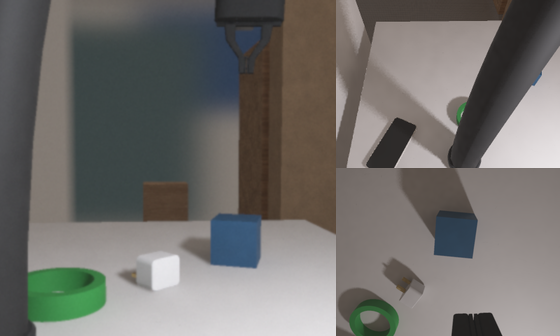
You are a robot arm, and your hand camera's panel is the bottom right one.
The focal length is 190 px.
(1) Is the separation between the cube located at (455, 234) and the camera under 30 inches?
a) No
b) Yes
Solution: b) Yes
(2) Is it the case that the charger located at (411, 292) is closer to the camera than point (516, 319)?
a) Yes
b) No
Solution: a) Yes
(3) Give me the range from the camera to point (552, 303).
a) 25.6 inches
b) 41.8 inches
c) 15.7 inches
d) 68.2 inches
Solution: c) 15.7 inches
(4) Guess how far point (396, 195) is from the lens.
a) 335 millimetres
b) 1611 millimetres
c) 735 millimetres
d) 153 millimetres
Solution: a) 335 millimetres
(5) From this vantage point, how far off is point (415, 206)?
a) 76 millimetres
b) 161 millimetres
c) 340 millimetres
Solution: c) 340 millimetres
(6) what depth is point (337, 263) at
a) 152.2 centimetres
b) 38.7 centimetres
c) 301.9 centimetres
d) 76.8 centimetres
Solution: b) 38.7 centimetres
